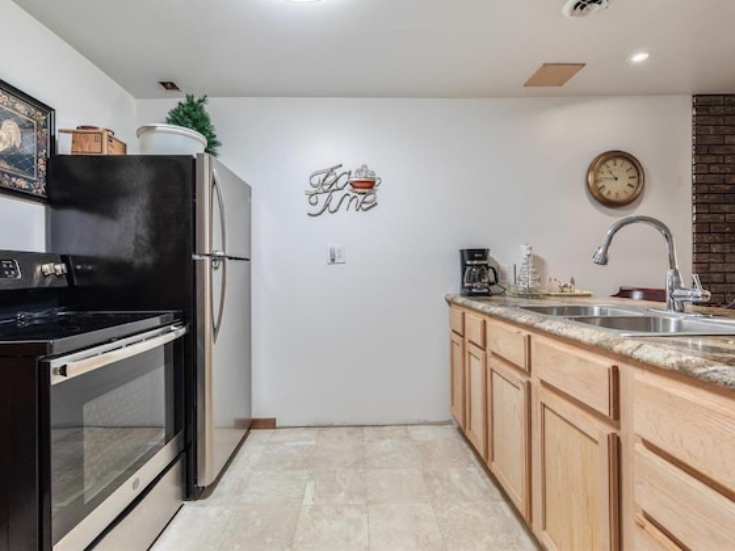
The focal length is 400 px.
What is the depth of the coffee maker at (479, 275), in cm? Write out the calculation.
Endpoints: (479, 248), (479, 296)
Actual size ≈ 30.9 cm
Size in pixels = 296 - 248 = 48 px
Distance = focal length × actual size / size in pixels = 400 × 30.9 / 48 = 257.5 cm
